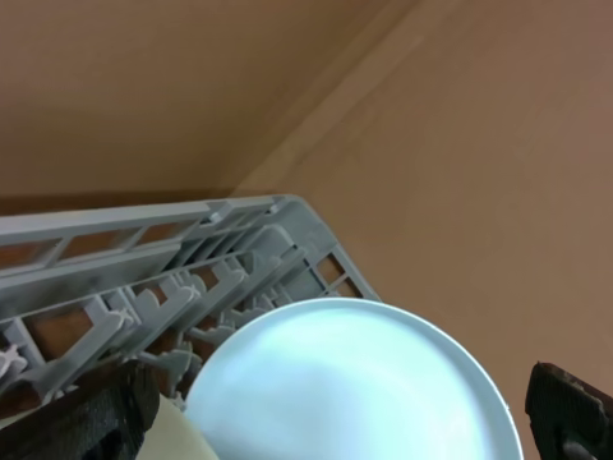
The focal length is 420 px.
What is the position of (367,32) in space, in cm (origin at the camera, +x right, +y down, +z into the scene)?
(5.9, -19.1, 39.5)

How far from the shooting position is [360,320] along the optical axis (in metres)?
0.229

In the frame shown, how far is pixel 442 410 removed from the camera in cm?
22.0

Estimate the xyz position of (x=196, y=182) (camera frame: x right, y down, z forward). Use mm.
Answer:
(-113, -49, 436)

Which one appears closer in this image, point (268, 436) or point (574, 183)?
point (268, 436)

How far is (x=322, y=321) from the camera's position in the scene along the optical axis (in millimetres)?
233

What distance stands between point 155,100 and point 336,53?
0.607 feet

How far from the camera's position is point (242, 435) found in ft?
0.747

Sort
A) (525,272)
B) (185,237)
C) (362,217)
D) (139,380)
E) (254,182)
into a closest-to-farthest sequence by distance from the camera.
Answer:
(139,380) → (185,237) → (525,272) → (362,217) → (254,182)

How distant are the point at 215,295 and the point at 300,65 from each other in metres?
0.219

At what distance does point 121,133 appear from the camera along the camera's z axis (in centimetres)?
31.0

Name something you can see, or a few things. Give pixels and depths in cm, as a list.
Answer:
- rack (88,281): 27.3 cm
- plate (344,383): 23.1 cm

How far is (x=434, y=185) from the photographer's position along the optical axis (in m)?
0.403

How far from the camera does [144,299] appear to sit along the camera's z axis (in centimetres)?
29.0

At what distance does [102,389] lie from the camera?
0.256ft

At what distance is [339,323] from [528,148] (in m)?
0.260

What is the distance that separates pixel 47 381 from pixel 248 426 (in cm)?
11.7

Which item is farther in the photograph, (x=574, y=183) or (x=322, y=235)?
(x=322, y=235)
